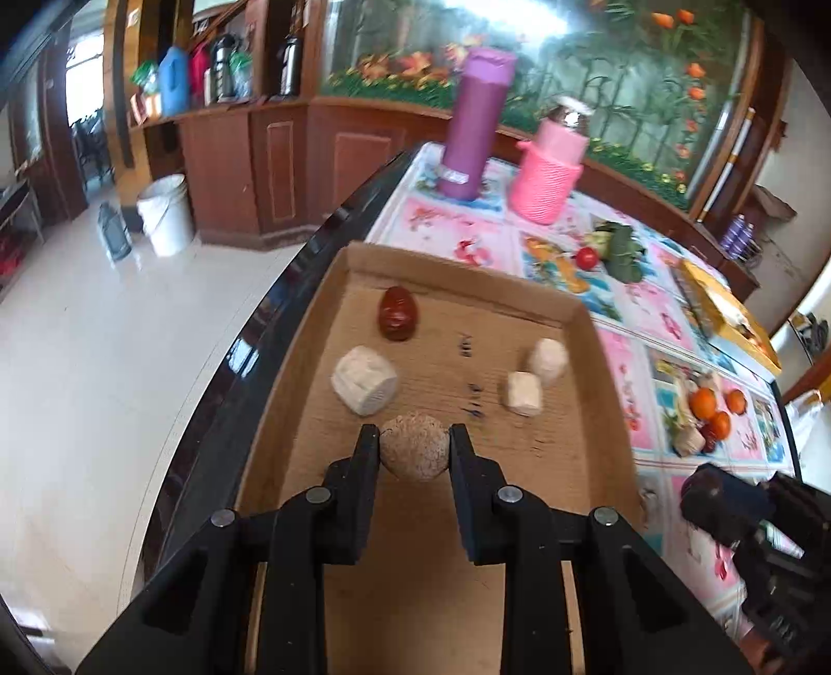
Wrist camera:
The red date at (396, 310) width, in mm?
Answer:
27 millimeters.
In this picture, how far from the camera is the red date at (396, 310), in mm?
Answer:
213 millimeters.
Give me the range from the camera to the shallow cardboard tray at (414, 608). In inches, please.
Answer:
4.8 inches.
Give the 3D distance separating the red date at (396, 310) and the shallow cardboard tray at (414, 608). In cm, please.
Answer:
18.2 centimeters.
